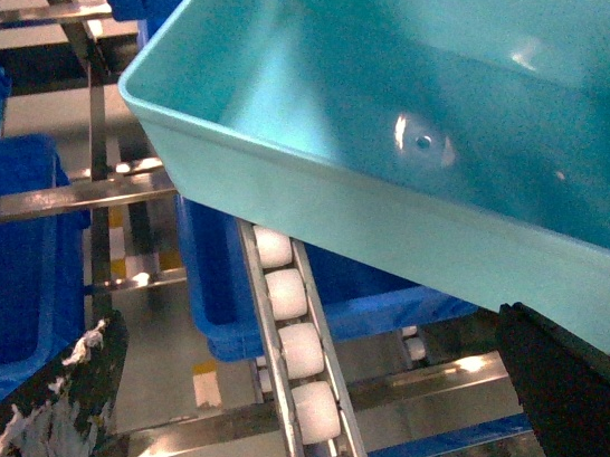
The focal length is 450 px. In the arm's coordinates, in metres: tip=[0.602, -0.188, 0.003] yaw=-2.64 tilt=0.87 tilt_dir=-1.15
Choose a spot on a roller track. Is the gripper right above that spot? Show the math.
Roller track: at (296, 359)
Spot straight below the gripper: (274, 354)
Error right in the image ~ 0.012 m
Error up in the image ~ -0.003 m
Image right, in the arm's axes = (cos(yaw), sin(yaw)) = (cos(-2.64), sin(-2.64)) = (-0.877, -0.481)
Image up, in the arm's axes = (-sin(yaw), cos(yaw)) = (0.481, -0.877)
Move = error right * image right + error up * image up = 0.012 * (-0.877, -0.481) + (-0.003) * (0.481, -0.877) = (-0.012, -0.003) m
New position = tip + move = (0.602, -0.188) + (-0.012, -0.003) = (0.590, -0.191) m
Distance to move = sqrt((-0.012)**2 + (-0.003)**2) = 0.012 m
Lined up (within 0.02 m)? 0.012 < 0.02, so yes
